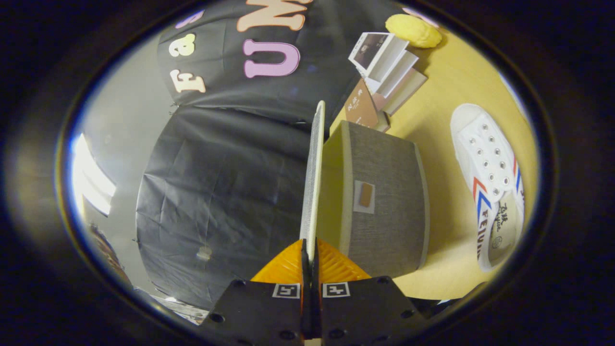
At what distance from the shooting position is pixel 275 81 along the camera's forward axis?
713 millimetres

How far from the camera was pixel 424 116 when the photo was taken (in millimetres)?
242

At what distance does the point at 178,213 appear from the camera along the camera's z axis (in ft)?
2.314

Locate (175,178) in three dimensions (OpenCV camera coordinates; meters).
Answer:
(-0.900, -0.008, 0.758)

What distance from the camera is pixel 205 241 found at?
0.704m

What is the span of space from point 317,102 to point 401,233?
2.992 feet

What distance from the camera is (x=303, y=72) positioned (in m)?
0.642

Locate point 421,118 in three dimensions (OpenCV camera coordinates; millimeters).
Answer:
(235, -147, 251)

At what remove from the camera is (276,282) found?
7.2 cm

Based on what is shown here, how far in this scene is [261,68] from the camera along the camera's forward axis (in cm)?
60.8

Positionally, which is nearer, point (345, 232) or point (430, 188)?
point (345, 232)

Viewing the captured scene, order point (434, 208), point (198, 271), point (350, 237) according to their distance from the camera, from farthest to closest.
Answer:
point (198, 271) → point (434, 208) → point (350, 237)

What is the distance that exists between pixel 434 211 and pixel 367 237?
157mm

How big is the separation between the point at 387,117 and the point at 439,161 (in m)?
0.214

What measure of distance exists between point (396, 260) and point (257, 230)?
2.586ft

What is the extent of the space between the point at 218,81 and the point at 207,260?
4.093ft

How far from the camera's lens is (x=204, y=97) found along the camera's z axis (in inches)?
30.80

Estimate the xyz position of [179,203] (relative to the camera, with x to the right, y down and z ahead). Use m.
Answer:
(-0.824, 0.176, 0.727)

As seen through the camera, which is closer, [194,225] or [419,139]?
[419,139]

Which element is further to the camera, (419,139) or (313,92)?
(313,92)

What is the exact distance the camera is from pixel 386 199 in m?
0.192

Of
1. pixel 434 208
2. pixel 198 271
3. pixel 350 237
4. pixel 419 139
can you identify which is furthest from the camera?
pixel 198 271

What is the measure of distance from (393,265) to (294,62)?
93.0 cm
